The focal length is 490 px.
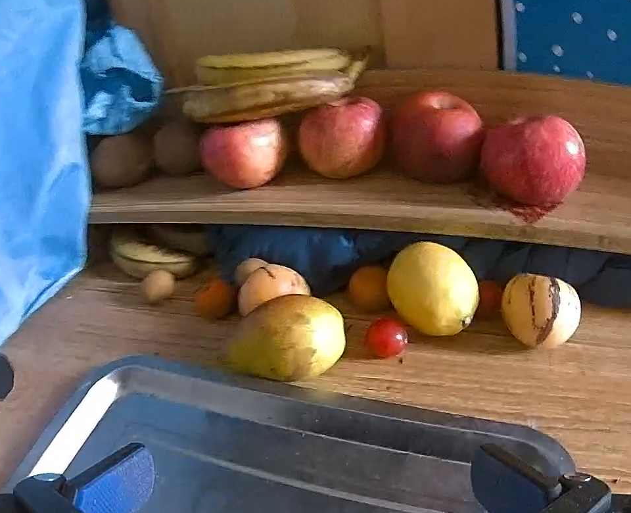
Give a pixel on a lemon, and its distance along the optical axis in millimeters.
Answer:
(432, 288), 285 millimeters

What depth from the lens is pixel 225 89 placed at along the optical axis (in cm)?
33.7

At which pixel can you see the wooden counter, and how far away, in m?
(603, 396), 0.242 m

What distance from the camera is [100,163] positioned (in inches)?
16.55

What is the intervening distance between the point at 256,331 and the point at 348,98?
18.8cm

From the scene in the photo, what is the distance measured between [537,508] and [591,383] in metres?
0.21

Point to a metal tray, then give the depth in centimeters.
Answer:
(202, 396), 28.0 centimeters

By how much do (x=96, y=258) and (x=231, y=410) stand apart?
0.27 metres

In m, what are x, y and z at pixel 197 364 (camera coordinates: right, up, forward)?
(-0.080, -0.071, 0.319)

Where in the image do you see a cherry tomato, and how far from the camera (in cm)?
(386,337), 29.3 cm

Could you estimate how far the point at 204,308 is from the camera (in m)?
0.35

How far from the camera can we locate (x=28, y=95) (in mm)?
370

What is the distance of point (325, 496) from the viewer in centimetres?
22.0

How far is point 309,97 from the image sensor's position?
33.2 cm

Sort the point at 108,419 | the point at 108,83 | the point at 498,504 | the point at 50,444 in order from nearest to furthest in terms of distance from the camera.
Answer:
the point at 498,504 < the point at 50,444 < the point at 108,419 < the point at 108,83

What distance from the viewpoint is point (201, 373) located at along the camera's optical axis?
0.29m

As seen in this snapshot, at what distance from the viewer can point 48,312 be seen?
39.9 centimetres

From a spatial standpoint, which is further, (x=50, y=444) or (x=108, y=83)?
(x=108, y=83)

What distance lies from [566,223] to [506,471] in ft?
0.75

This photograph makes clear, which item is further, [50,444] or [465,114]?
[465,114]

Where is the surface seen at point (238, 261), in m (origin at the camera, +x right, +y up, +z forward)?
(-0.058, -0.003, 0.370)

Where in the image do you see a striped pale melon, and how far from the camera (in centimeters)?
[541, 310], 26.1 centimeters

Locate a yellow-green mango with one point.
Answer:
(287, 336)
